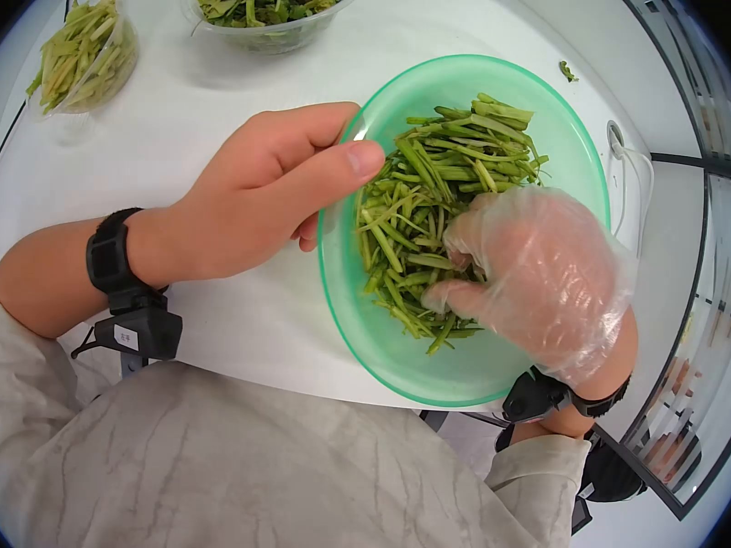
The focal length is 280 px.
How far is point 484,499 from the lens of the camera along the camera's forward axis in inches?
7.41

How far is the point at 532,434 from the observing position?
24.5cm

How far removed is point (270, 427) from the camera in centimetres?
20.8

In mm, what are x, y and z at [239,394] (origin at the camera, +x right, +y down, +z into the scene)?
(-120, 115, 232)

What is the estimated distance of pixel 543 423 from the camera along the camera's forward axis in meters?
0.231

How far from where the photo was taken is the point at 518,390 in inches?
6.25

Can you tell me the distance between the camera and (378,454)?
7.98 inches

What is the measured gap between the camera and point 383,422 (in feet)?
0.843

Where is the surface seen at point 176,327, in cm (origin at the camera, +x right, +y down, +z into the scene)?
(-11.9, 3.3, 14.5)

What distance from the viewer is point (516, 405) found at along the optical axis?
6.03 inches

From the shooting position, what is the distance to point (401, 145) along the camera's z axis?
176 millimetres
